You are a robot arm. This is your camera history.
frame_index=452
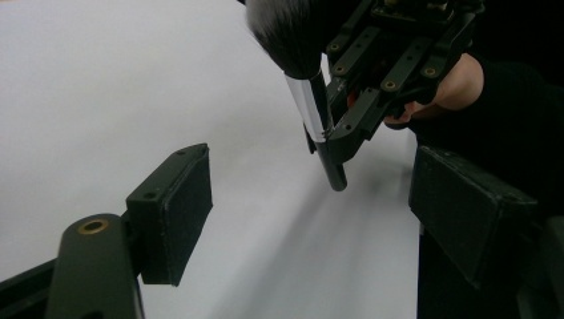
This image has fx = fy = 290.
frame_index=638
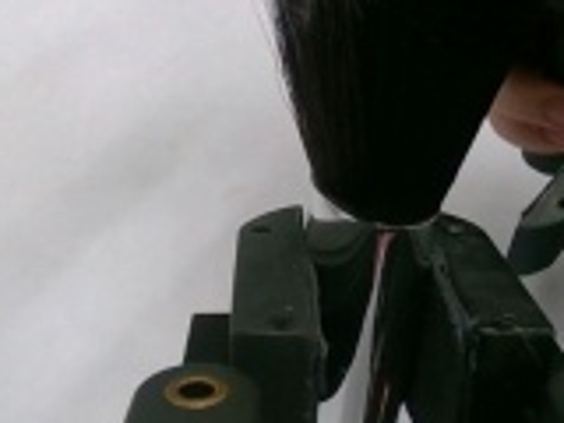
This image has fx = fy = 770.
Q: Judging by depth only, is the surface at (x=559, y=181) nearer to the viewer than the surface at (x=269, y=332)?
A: No
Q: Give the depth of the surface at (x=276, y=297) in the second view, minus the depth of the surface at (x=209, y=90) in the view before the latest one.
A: -245 millimeters
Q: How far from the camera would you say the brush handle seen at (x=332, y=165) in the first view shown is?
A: Approx. 159 millimeters
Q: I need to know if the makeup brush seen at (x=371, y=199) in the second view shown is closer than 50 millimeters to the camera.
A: No
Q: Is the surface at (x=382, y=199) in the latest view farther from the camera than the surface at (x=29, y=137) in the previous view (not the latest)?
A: No
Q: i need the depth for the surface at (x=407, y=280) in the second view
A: Approx. 94 millimeters
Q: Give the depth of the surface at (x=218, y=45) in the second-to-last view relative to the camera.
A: Approx. 399 millimeters
